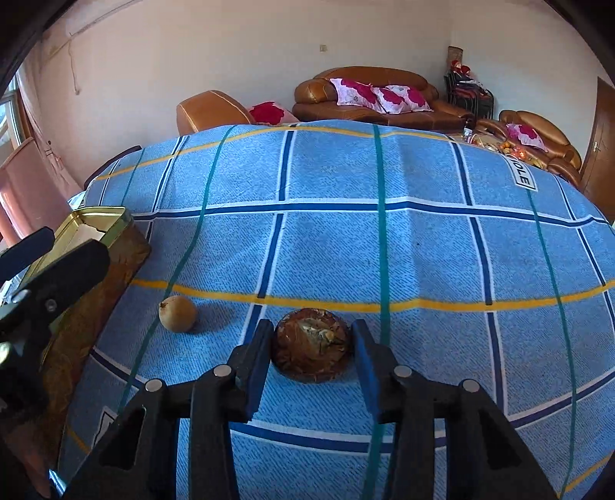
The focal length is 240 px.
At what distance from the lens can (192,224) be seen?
0.196m

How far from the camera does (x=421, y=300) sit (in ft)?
0.424

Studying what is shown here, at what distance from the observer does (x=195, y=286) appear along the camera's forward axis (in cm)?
16.1

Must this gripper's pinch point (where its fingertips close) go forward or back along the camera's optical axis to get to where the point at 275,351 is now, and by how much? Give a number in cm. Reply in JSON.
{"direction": "back", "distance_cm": 2.4}

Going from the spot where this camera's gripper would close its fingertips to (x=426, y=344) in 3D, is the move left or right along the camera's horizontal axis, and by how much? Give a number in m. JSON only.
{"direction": "right", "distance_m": 0.063}

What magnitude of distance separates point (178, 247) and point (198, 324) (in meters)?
0.083

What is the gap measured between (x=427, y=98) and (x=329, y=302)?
326.4 cm

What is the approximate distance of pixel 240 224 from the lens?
185 mm

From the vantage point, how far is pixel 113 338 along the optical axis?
0.441 ft

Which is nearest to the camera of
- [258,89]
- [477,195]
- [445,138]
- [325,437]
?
[325,437]

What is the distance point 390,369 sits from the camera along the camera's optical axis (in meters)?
0.075

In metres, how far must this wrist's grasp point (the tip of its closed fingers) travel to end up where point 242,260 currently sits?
0.077

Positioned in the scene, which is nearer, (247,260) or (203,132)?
(247,260)

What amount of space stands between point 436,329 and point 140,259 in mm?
248

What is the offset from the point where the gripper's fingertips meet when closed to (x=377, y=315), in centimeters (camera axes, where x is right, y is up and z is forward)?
(3.8, 0.7, 0.3)

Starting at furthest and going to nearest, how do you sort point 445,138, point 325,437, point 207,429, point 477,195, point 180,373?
1. point 445,138
2. point 477,195
3. point 180,373
4. point 325,437
5. point 207,429

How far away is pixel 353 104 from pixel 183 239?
212.2 cm

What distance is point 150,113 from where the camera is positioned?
4.844 ft

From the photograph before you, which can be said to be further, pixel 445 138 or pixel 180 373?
pixel 445 138

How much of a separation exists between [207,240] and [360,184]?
0.435ft

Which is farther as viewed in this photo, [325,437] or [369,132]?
[369,132]

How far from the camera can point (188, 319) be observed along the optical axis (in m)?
0.131

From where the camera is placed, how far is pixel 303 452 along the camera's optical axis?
8.8 centimetres

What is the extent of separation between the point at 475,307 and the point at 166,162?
13.22 inches

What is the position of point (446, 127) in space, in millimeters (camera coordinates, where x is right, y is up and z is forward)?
(1493, 1503, 1952)

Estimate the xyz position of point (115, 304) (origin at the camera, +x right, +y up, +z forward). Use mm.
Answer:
(-175, -35, 156)

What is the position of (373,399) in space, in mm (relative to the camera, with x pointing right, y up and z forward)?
(21, -44, 67)
